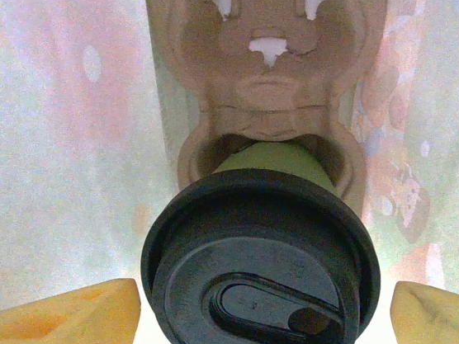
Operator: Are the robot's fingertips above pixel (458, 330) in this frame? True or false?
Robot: True.
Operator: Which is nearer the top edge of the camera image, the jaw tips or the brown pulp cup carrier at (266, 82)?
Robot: The brown pulp cup carrier at (266, 82).
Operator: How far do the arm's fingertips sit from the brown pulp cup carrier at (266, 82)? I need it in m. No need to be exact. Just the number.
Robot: 0.11
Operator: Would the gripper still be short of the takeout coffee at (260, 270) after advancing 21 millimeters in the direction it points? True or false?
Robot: False.
